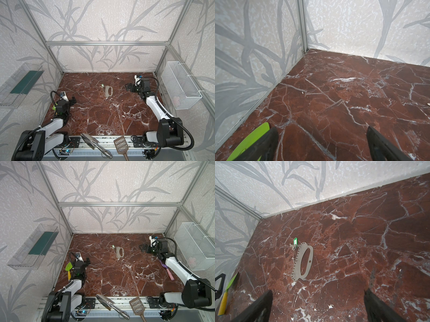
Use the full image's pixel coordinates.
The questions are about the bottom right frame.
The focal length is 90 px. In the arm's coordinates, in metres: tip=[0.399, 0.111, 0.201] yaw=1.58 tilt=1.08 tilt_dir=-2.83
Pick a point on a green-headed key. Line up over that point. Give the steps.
Green-headed key: at (295, 241)
Spot straight below the gripper: (351, 296)
Gap right in the picture ≈ -0.216 m
Gap up in the picture ≈ 0.215 m
Picture right, in the arm's axes = (cos(yaw), sin(yaw)) = (cos(1.58), sin(1.58)) = (-0.009, 1.000)
Picture up, in the arm's axes = (-sin(yaw), cos(yaw)) = (-1.000, -0.009)
Move = gap right × picture right + gap up × picture up = -0.216 × (-0.009, 1.000) + 0.215 × (-1.000, -0.009) = (-0.213, -0.218) m
Target = tip + move = (0.399, 0.111) + (-0.213, -0.218) = (0.186, -0.107) m
Distance to move = √((-0.213)² + (-0.218)²) = 0.305 m
Already lined up (within 0.02 m)? 0.305 ≥ 0.02, so no
